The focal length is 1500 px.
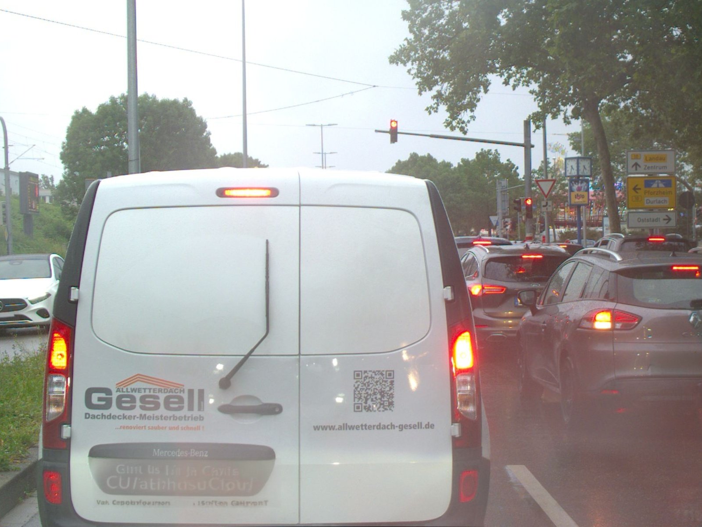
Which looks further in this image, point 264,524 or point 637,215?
point 637,215

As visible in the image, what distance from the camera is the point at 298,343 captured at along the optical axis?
5477 millimetres

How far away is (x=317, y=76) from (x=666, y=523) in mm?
6773

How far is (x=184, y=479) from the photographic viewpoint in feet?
17.9

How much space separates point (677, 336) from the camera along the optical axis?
11371mm

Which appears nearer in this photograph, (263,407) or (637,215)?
(263,407)

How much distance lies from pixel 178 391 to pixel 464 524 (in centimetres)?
115

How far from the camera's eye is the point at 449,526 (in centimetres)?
553

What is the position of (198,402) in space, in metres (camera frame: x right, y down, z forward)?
(-0.56, 0.50, 5.48)

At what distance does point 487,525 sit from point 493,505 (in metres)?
0.08

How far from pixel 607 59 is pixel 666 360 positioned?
82.9ft

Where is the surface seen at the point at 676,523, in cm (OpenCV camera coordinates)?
(245, 194, 1130)

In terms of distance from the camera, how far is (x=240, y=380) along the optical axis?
5.50 m

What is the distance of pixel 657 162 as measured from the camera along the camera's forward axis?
43.5m

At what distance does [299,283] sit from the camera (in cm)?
550

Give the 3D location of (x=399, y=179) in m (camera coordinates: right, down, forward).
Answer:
(0.18, -0.31, 5.53)

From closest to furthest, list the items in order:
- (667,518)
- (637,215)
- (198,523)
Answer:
(198,523)
(667,518)
(637,215)

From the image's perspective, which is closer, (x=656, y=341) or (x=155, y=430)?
(x=155, y=430)

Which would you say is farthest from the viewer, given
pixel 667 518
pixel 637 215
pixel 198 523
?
pixel 637 215

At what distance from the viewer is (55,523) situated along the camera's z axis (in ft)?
18.0

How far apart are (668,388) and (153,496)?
6.75m

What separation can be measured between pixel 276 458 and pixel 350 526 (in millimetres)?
365

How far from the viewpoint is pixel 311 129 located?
18.0 ft
